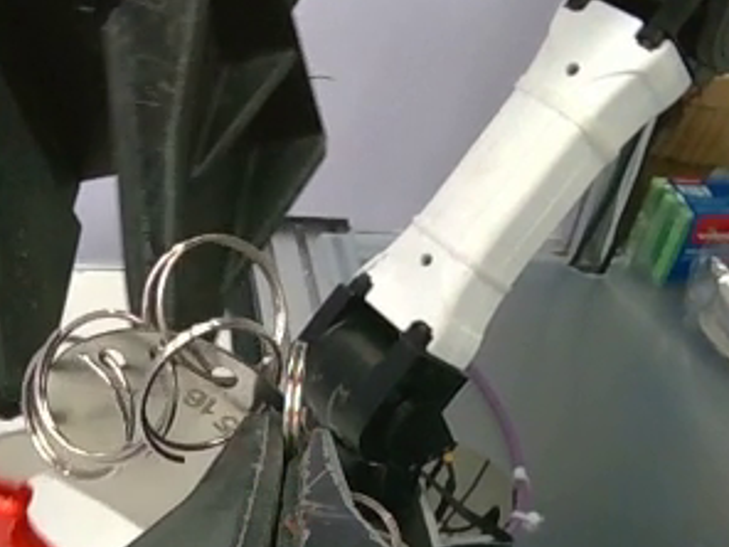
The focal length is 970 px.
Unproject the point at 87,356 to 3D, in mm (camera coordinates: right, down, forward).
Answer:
(-45, 13, 156)

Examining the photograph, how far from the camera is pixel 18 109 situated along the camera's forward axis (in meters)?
0.186

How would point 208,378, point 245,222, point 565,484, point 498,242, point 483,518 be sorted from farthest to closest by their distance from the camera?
1. point 565,484
2. point 483,518
3. point 498,242
4. point 245,222
5. point 208,378

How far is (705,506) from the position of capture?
65.4cm

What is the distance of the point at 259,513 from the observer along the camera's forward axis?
0.335 feet

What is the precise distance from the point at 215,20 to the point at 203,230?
0.037m

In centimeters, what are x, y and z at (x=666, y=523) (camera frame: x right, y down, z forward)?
(19.8, 16.4, 63.6)

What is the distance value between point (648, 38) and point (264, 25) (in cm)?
31.9

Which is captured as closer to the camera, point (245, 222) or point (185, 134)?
point (185, 134)

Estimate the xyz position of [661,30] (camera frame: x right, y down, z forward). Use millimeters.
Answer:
(135, -110, 454)

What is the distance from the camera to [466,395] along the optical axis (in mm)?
705

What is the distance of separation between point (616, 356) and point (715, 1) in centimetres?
37.2

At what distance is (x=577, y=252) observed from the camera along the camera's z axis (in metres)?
0.863

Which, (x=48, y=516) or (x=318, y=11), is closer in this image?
(x=48, y=516)

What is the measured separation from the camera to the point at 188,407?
0.153 meters

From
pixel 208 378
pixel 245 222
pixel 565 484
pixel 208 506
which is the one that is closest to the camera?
pixel 208 506

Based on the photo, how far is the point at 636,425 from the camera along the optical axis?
0.710 m

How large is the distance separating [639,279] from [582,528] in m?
0.304

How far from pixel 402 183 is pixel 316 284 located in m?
0.123

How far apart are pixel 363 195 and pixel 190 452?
2.270 ft

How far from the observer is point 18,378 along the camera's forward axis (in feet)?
0.580

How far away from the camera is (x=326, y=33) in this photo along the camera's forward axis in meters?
0.740

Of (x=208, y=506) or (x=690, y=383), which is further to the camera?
(x=690, y=383)
